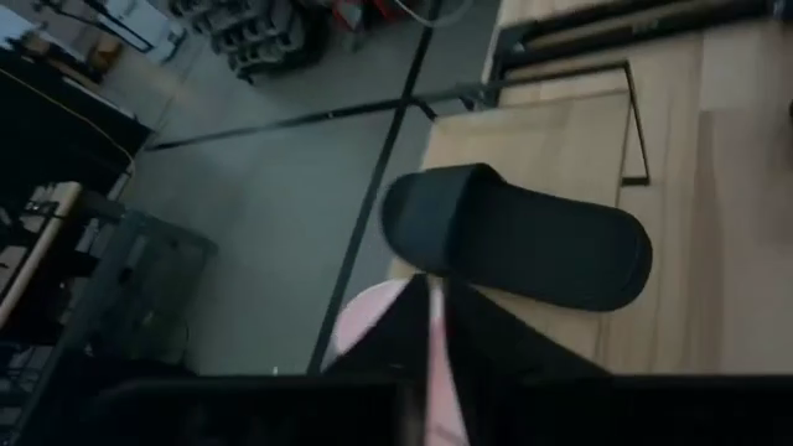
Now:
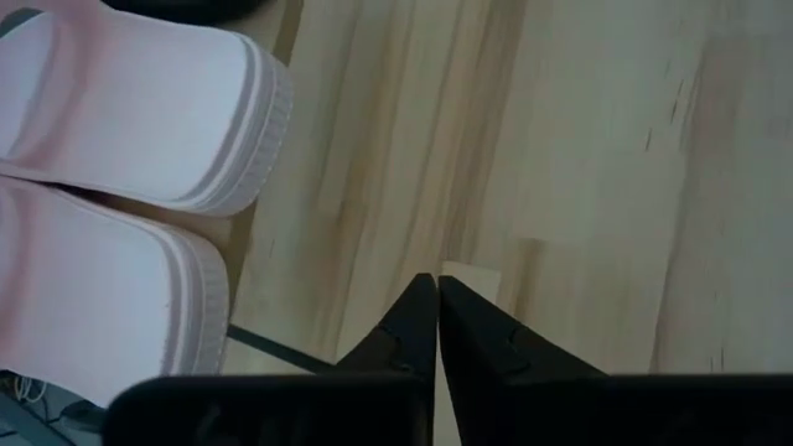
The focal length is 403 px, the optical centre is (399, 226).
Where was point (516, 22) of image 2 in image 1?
[715, 329]
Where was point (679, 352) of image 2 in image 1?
out of view
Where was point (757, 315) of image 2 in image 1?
out of view
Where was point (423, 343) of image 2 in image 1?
on the gripper
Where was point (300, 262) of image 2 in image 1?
out of view
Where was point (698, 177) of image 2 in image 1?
out of view
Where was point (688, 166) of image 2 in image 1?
out of view
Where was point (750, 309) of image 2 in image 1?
out of view
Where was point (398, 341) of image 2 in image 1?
on the gripper
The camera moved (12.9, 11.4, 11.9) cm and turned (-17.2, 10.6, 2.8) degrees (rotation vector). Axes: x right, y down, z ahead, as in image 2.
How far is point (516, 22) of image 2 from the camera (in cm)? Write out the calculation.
Match in image 1: (715, 329)
Lens distortion: small
With the camera's turn undone = (715, 329) rotated by (17.2, -10.6, -2.8) degrees = (604, 189)
Shift in y = 189 - 22 = 167 px
Pixels from centre = 189 - 226 = -37 px
Depth = (focal length · move down - pixels from centre · move ahead) / shift = (403 · 11.4 - (-37) · 11.9) / 167 = (4594.2 - (-440.3)) / 167 = 5034.5 / 167 = 30.1 cm
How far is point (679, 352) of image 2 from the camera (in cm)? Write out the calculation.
Match in image 1: out of view, so can't triangulate
Depth by eye ≈ 22.5 cm
